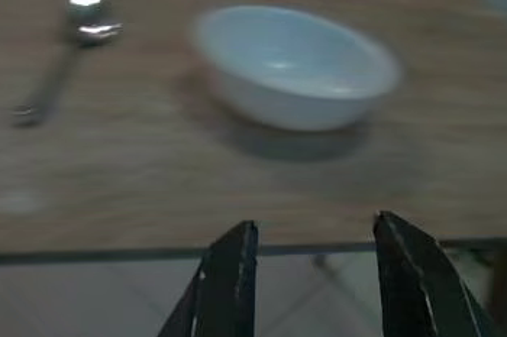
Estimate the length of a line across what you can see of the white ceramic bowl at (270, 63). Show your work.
Real size ≈ 13.1 cm
Edges: (195, 42), (383, 96)
Size in the image = √((383 - 195)² + (96 - 42)²) = 196 px
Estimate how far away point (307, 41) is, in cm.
47.2
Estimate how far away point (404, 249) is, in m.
0.092
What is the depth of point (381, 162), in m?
0.409
